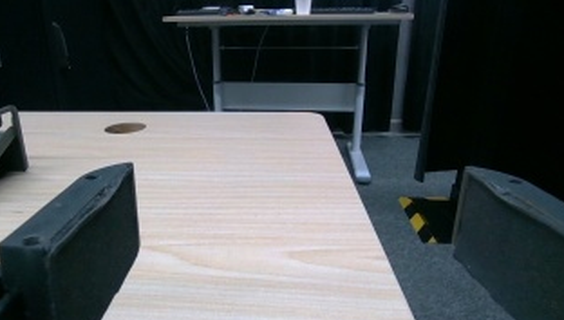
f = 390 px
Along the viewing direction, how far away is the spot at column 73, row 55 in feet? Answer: 5.8
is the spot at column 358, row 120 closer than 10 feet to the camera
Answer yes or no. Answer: yes
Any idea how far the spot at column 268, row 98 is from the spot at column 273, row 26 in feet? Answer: 1.3
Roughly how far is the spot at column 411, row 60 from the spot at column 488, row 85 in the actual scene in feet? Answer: 3.8
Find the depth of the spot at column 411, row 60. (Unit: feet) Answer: 7.7
